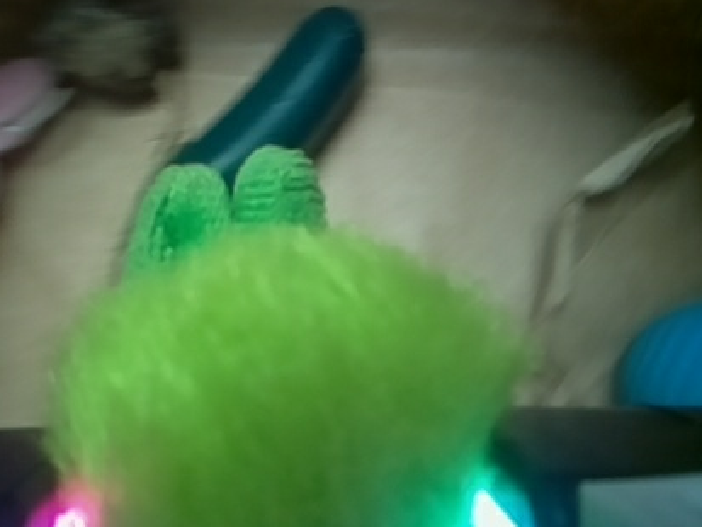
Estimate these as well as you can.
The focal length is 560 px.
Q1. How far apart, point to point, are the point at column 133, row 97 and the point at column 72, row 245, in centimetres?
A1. 4.7 cm.

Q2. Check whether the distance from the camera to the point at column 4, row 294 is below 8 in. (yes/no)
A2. Yes.

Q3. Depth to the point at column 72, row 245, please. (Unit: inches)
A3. 5.9 in.

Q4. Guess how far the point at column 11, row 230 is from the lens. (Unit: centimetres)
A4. 14.8 cm.

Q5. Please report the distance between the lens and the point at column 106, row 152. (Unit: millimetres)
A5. 153 mm.

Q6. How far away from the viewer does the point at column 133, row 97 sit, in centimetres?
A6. 15.5 cm.

